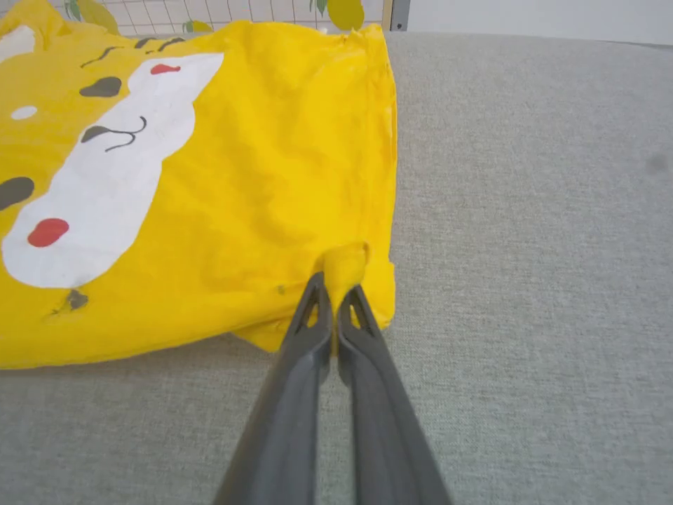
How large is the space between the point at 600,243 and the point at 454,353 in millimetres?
106

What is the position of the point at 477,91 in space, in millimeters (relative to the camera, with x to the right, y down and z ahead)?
(105, -120, 261)

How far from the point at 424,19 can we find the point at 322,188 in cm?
95.5

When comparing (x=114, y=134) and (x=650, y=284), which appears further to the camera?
(x=114, y=134)

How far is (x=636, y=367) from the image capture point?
0.488 ft

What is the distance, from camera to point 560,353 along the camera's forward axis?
148mm

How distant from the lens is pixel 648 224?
192 millimetres

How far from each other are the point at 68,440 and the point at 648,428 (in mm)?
228

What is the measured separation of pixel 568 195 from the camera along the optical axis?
0.200m

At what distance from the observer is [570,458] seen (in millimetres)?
126

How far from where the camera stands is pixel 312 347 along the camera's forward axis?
77 mm

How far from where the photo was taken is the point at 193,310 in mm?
140

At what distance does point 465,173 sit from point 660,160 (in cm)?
13.3

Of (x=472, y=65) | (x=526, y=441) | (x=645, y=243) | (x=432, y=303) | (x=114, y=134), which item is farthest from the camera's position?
(x=472, y=65)

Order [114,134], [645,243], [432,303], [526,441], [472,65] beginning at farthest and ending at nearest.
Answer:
[472,65], [114,134], [645,243], [432,303], [526,441]

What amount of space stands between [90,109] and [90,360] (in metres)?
0.198

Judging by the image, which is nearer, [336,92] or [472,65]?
[336,92]

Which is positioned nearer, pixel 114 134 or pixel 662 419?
pixel 662 419

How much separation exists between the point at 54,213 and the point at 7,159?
7.4 centimetres

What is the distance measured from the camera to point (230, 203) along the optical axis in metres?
0.185

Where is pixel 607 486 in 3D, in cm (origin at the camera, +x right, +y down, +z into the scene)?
(9.6, 8.3, 12.2)

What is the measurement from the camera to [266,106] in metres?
0.236

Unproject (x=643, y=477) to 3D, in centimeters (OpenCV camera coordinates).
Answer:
(11.3, 8.2, 12.6)
